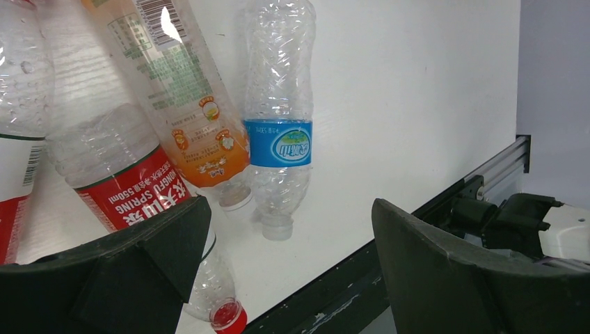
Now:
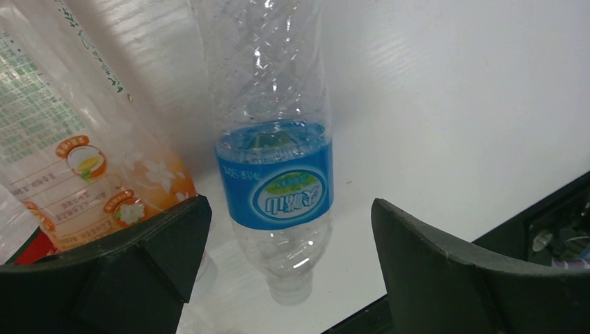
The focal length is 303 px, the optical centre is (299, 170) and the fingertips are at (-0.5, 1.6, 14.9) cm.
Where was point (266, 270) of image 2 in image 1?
[267, 202]
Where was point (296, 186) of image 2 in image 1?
[297, 140]
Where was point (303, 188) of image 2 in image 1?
[300, 142]
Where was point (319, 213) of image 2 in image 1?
[306, 161]
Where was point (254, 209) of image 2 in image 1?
[272, 153]
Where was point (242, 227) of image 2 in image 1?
[261, 168]
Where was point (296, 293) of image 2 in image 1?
[281, 230]
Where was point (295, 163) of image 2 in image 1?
[298, 126]
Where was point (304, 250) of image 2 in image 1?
[291, 189]
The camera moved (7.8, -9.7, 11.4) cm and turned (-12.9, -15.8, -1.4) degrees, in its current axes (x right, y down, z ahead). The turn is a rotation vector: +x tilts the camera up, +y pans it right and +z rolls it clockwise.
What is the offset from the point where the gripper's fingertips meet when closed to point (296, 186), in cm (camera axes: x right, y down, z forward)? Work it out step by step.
Match in image 1: (297, 140)
Lens distortion: small
Corrected for the turn = (297, 140) rotated by (12.9, 15.8, 1.4) degrees = (387, 66)
Disparity in y = 66 - 186 = -120 px
Pixels from centre = 66 - 170 = -104 px
Depth = (focal length * move down - pixels from centre * move ahead) / disparity = (303 * (-9.7) - (-104) * 11.4) / (-120) = (-2939.1 - (-1185.6)) / (-120) = -1753.5 / (-120) = 14.6 cm
Right of the camera = (x - centre x) * depth / focal length = (296 - 299) * 14.6 / 303 = -0.1 cm
Down from the camera = (y - centre y) * depth / focal length = (186 - 170) * 14.6 / 303 = 0.8 cm
Offset = (right, down, depth) - fingertips = (-0.1, 0.8, 14.6) - (-0.5, 1.6, 14.9) = (0.4, -0.8, -0.3) cm
Would closing now pinch that exact spot? yes
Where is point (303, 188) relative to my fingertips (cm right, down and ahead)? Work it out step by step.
Match in image 1: (300, 142)
Lens distortion: small
Corrected for the turn = (300, 142) rotated by (12.9, 15.8, 1.4) degrees = (390, 68)
Disparity in y = 68 - 188 = -120 px
Pixels from centre = 68 - 170 = -102 px
Depth = (focal length * move down - pixels from centre * move ahead) / disparity = (303 * (-9.7) - (-102) * 11.4) / (-120) = (-2939.1 - (-1162.8)) / (-120) = -1776.3 / (-120) = 14.8 cm
Right of the camera = (x - centre x) * depth / focal length = (303 - 299) * 14.8 / 303 = 0.2 cm
Down from the camera = (y - centre y) * depth / focal length = (188 - 170) * 14.8 / 303 = 0.9 cm
Offset = (right, down, depth) - fingertips = (0.2, 0.9, 14.8) - (-0.5, 1.6, 14.9) = (0.7, -0.7, -0.1) cm
Would closing now pinch that exact spot? yes
